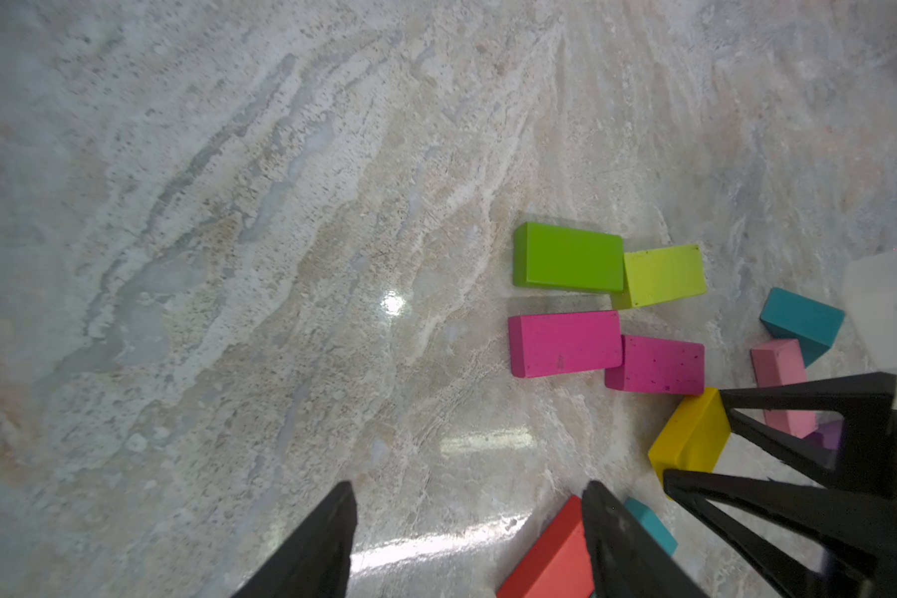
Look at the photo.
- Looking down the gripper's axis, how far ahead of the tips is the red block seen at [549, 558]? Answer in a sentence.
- The forward offset of the red block seen at [549, 558] from the gripper's fingertips along the approach axis is 1.1in.
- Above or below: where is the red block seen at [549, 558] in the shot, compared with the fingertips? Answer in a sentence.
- In the shot, the red block seen at [549, 558] is below the fingertips.
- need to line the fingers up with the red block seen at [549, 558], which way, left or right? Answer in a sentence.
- Relative to my fingers, the red block seen at [549, 558] is on my right.
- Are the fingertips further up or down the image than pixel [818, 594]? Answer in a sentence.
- In the image, the fingertips appear further up.
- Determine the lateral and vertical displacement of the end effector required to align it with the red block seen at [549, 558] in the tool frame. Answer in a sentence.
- The sideways and vertical offset from the gripper's axis to the red block seen at [549, 558] is 1.5in to the right and 3.4in down.
